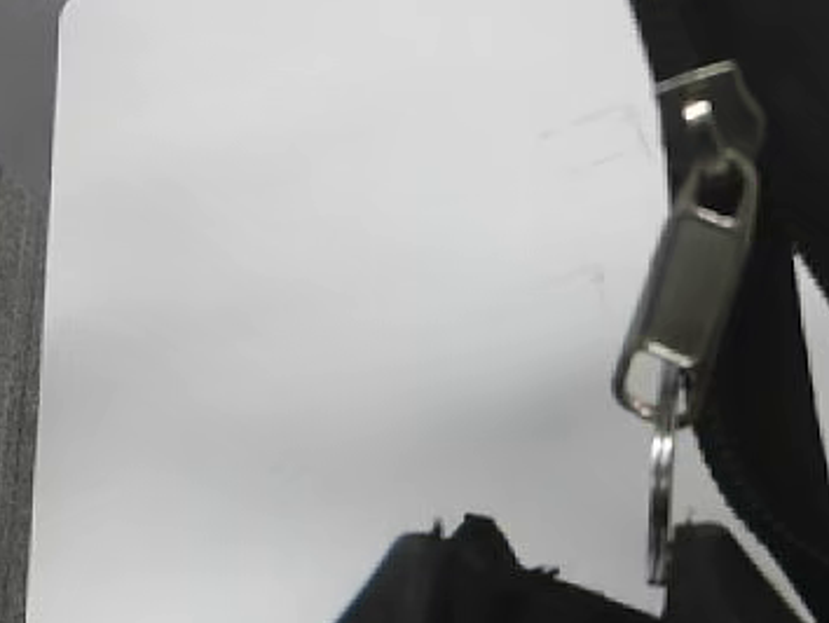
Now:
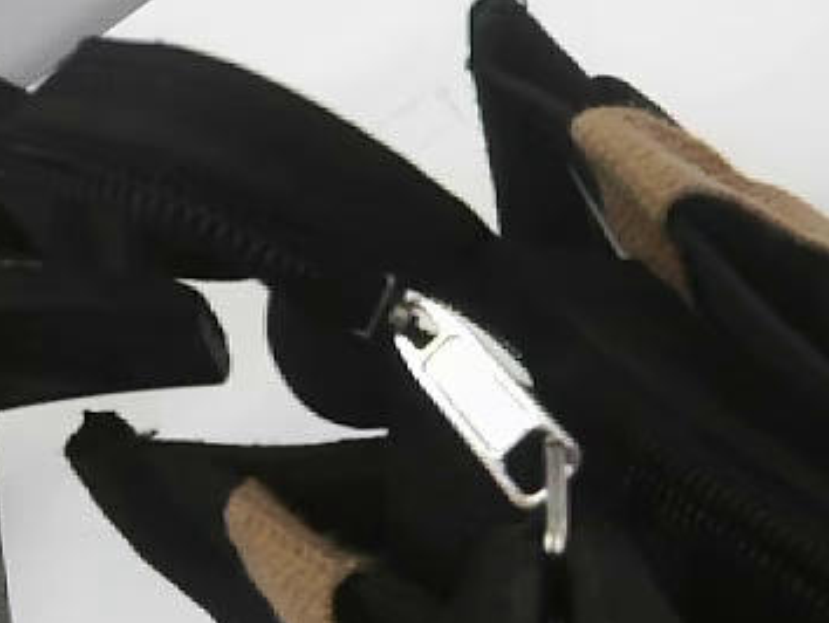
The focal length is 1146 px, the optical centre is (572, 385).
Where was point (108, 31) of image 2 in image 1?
out of view
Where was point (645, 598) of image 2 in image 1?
on the gripper
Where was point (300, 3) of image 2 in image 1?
out of view
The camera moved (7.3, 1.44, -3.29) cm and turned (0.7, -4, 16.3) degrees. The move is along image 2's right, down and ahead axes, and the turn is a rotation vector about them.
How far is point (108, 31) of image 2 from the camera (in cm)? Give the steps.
Same point in image 1: out of view, so can't triangulate
Estimated depth ≈ 58.0 cm
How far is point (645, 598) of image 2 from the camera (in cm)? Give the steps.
Same point in image 1: it moves with the camera, so can't triangulate
Estimated depth ≈ 10.1 cm
